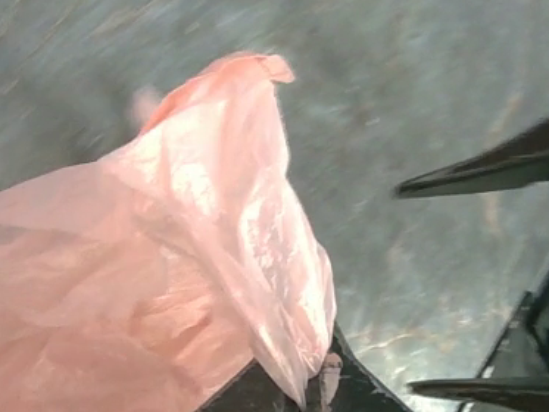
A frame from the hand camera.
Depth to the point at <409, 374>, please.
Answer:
Roughly 39.7 cm from the viewpoint.
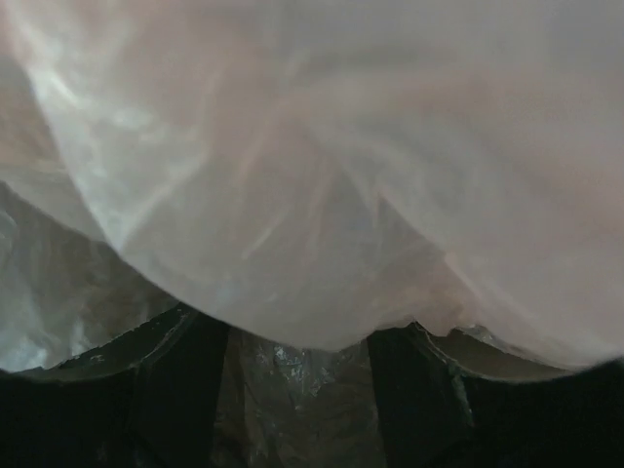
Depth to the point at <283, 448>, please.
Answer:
Roughly 12.9 cm from the viewpoint.
